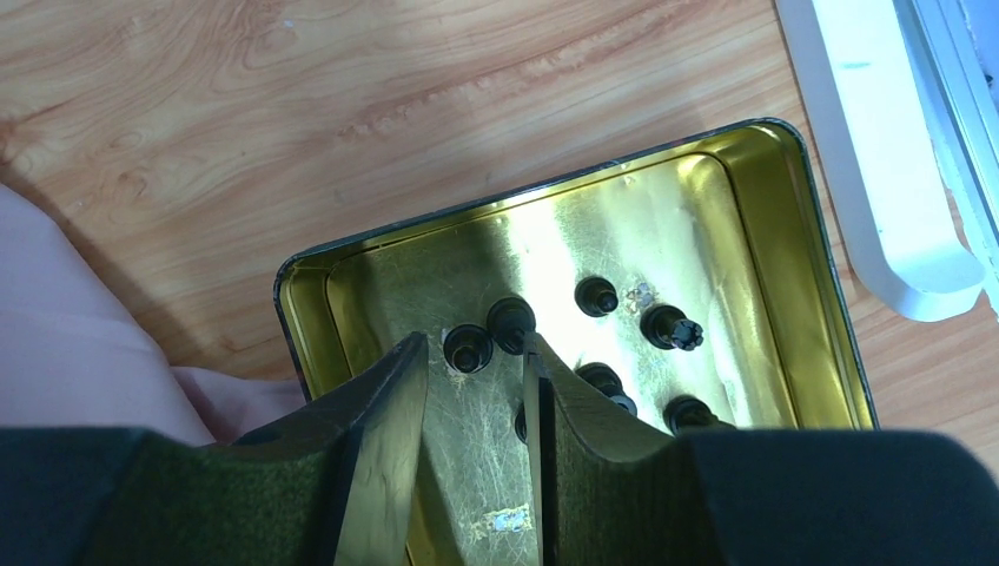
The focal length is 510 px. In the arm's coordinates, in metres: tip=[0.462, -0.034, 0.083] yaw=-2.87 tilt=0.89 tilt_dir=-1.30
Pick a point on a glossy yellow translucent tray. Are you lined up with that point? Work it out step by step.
Glossy yellow translucent tray: pixel (688, 221)
Going straight down, the gripper lands at: (481, 332)
Error right in the image ~ 0.084 m
Error up in the image ~ 0.044 m
Image right, in the arm's axes = (cos(yaw), sin(yaw)) = (cos(-2.87), sin(-2.87)) = (-0.963, -0.268)
Image up, in the arm's axes = (-sin(yaw), cos(yaw)) = (0.268, -0.963)
Move = error right * image right + error up * image up = 0.084 * (-0.963, -0.268) + 0.044 * (0.268, -0.963) = (-0.069, -0.065) m
New position = tip + move = (0.462, -0.034) + (-0.069, -0.065) = (0.393, -0.099) m
Length of the move = sqrt((-0.069)**2 + (-0.065)**2) = 0.095 m
Lined up (within 0.02 m)? 0.095 >= 0.02, so no
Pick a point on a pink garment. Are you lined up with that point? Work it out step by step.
Pink garment: pixel (88, 374)
Going straight down, the gripper lands at: (481, 332)
Error right in the image ~ -0.135 m
Error up in the image ~ -0.013 m
Image right, in the arm's axes = (cos(yaw), sin(yaw)) = (cos(-2.87), sin(-2.87)) = (-0.963, -0.268)
Image up, in the arm's axes = (-sin(yaw), cos(yaw)) = (0.268, -0.963)
Move = error right * image right + error up * image up = -0.135 * (-0.963, -0.268) + (-0.013) * (0.268, -0.963) = (0.127, 0.049) m
New position = tip + move = (0.462, -0.034) + (0.127, 0.049) = (0.589, 0.015) m
Length of the move = sqrt(0.127**2 + 0.049**2) = 0.136 m
Lined up (within 0.02 m)? 0.136 >= 0.02, so no
